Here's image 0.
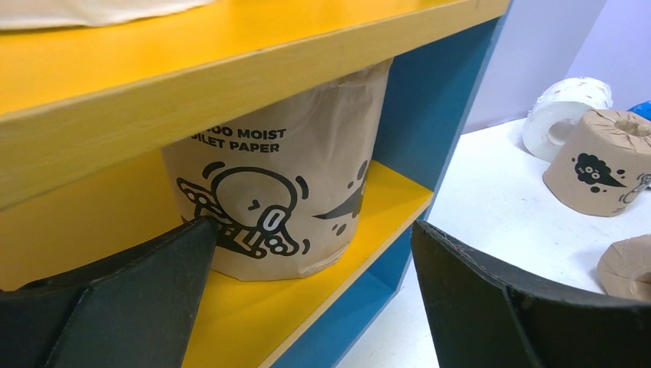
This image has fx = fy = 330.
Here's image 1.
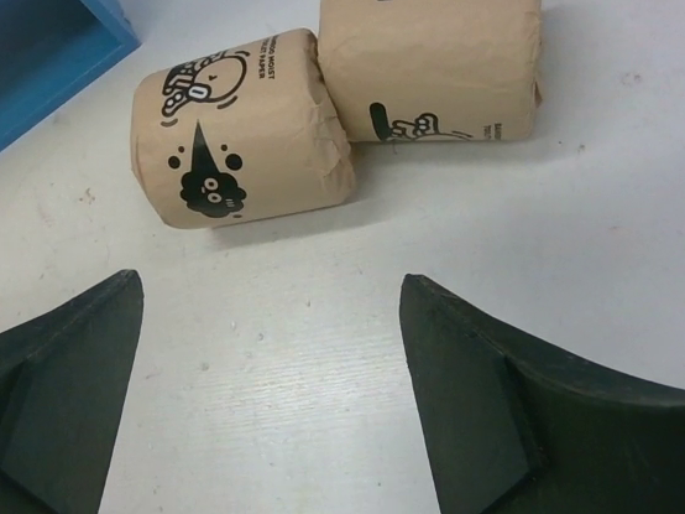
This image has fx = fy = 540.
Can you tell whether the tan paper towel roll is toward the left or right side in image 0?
right
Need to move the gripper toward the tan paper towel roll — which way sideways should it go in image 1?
left
